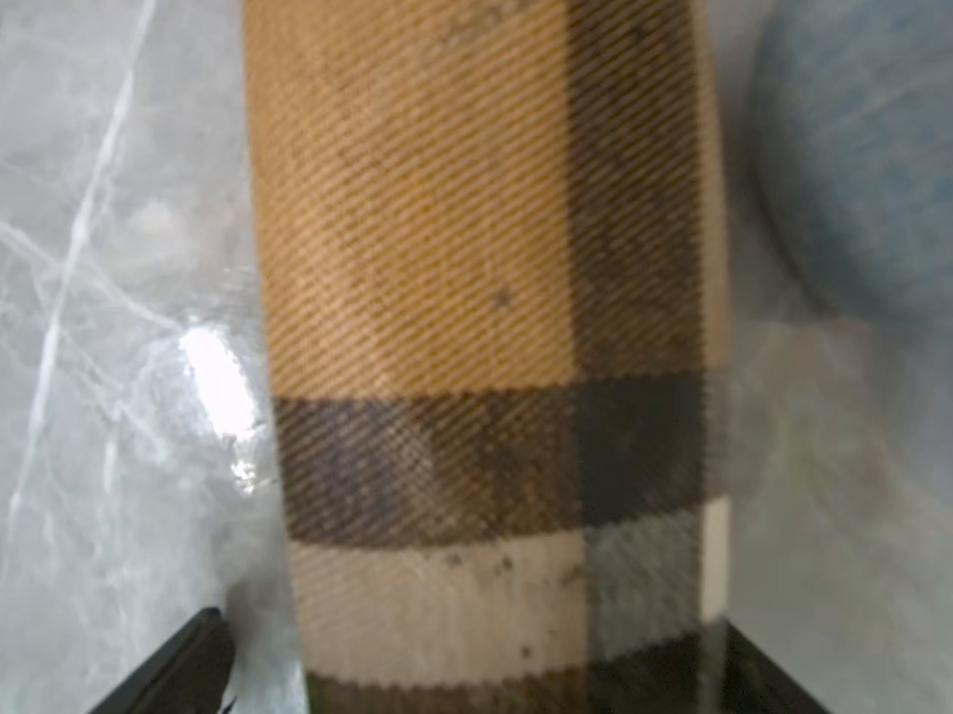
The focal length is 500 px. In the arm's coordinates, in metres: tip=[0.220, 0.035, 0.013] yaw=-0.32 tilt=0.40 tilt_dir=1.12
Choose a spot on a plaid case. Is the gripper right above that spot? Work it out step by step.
Plaid case: at (484, 134)
Spot straight below the gripper: (454, 639)
Offset right in the picture ~ 0.002 m
Offset up in the picture ~ 0.077 m
Picture right, in the arm's axes = (cos(yaw), sin(yaw)) = (cos(-0.32), sin(-0.32)) = (0.949, -0.315)
Picture up, in the arm's axes = (-sin(yaw), cos(yaw)) = (0.315, 0.949)
Move = offset right * picture right + offset up * picture up = 0.002 * (0.949, -0.315) + 0.077 * (0.315, 0.949) = (0.026, 0.072) m
Goal = tip + move = (0.220, 0.035) + (0.026, 0.072) = (0.246, 0.107) m
Length of the move = sqrt(0.026**2 + 0.072**2) = 0.077 m
Lined up (within 0.02 m)? 0.077 >= 0.02, so no
